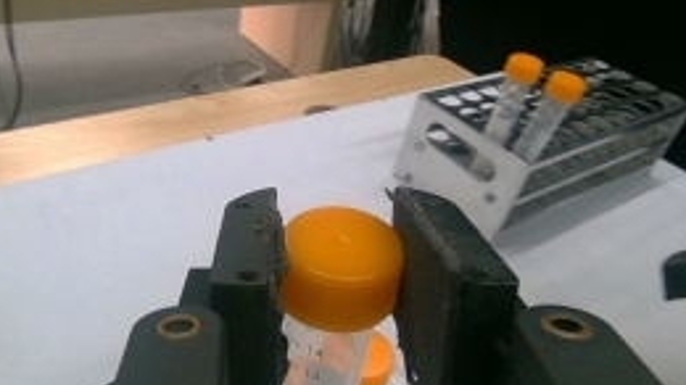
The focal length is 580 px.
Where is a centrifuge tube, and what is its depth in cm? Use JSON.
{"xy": [565, 88], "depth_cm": 34.5}
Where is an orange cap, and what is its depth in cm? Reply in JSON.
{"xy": [341, 280], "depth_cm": 9.7}
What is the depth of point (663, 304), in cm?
39.3
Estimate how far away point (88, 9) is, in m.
1.501
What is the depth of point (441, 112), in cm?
41.6
